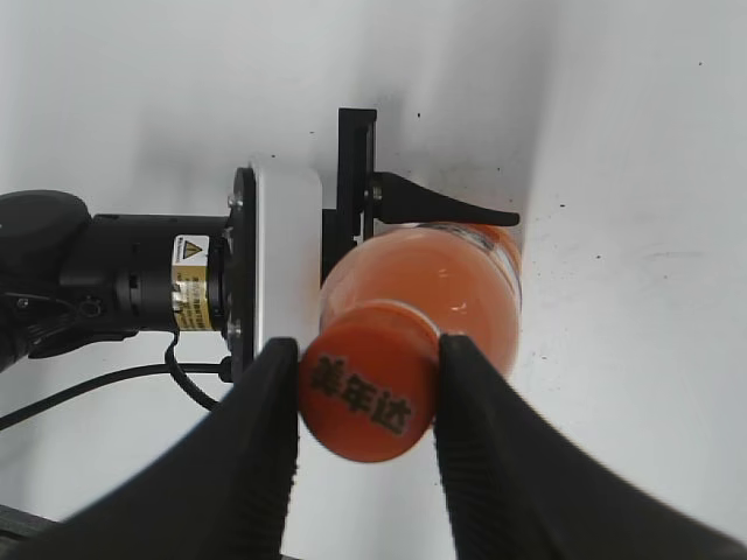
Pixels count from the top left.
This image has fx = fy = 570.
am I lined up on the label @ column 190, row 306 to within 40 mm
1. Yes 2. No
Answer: 2
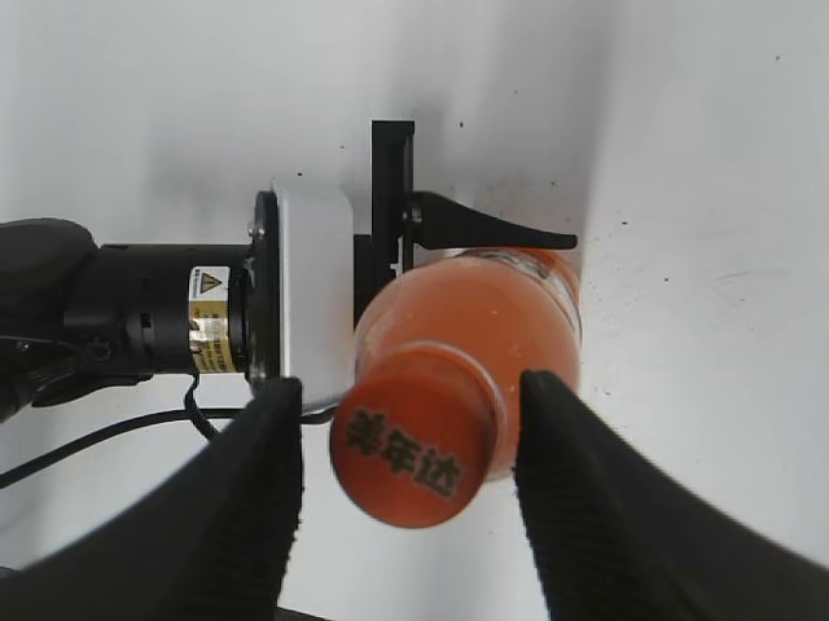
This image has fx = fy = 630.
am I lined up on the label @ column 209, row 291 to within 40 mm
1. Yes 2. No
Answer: 2
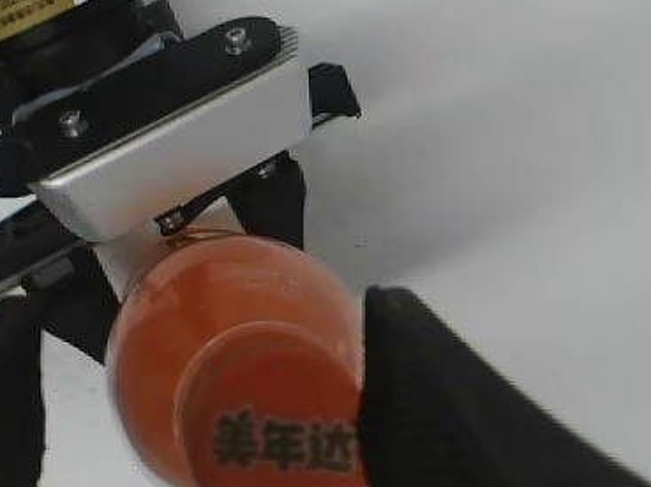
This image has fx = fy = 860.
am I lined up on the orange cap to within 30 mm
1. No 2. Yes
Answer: 2
